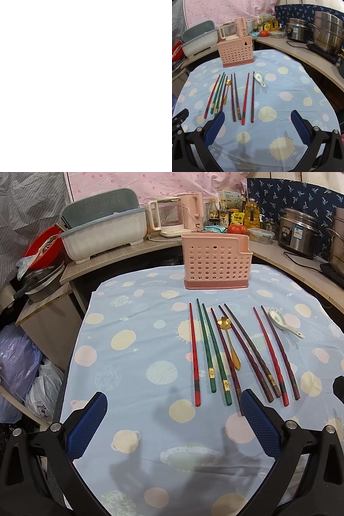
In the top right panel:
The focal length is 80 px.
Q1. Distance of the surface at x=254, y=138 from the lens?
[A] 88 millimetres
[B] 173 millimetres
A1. B

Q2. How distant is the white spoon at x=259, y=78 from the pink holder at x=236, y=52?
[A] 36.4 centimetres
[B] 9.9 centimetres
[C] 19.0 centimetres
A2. C

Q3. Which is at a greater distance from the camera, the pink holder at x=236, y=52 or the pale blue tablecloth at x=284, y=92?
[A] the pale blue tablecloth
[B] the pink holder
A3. B

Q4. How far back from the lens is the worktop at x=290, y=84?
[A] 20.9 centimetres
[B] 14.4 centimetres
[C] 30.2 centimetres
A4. C

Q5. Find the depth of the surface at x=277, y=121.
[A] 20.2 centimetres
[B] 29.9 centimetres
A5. A

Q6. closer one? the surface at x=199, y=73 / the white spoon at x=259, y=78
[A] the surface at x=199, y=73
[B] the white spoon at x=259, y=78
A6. B

